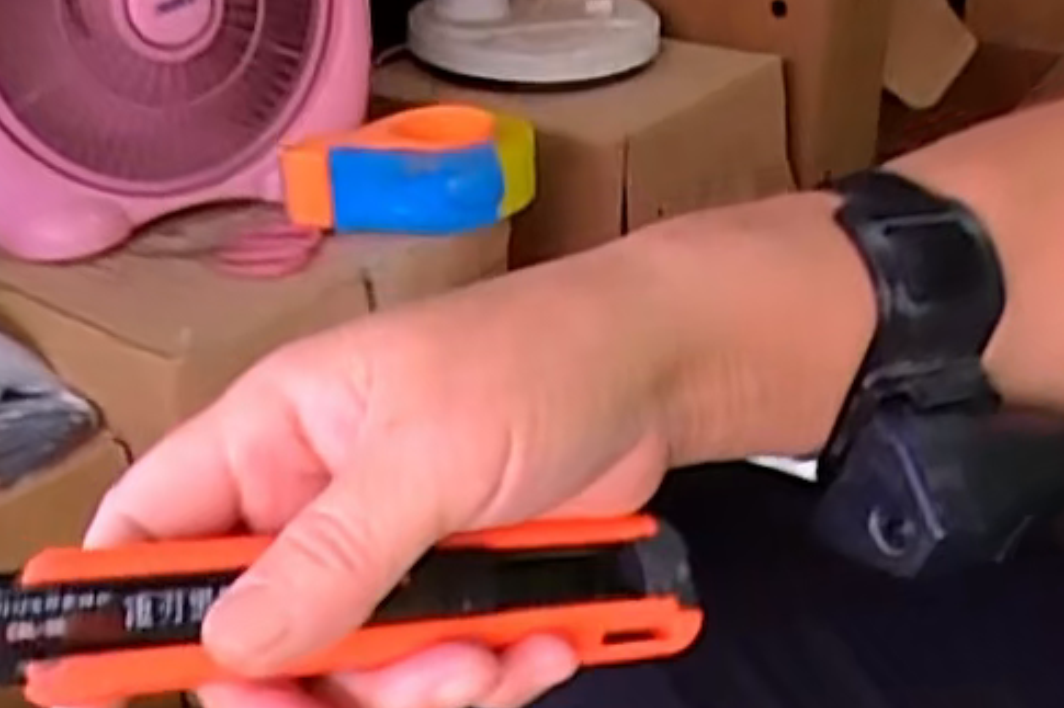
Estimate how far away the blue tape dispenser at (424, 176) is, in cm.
88.1
